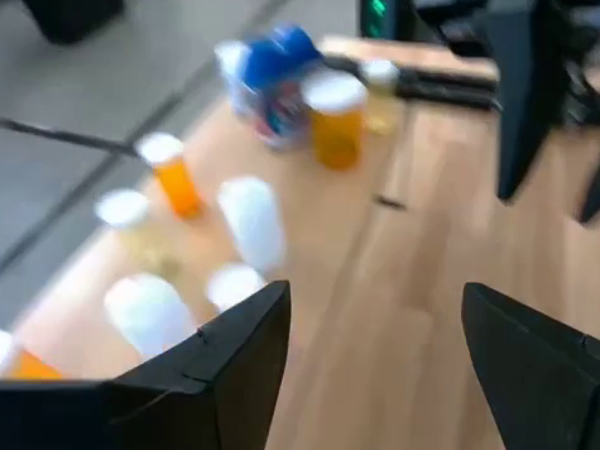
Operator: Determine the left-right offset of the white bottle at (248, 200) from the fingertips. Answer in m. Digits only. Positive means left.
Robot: 0.071
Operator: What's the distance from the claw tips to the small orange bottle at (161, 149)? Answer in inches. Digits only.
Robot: 9.4
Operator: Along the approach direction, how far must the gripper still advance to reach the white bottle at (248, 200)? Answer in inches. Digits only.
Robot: 5.7
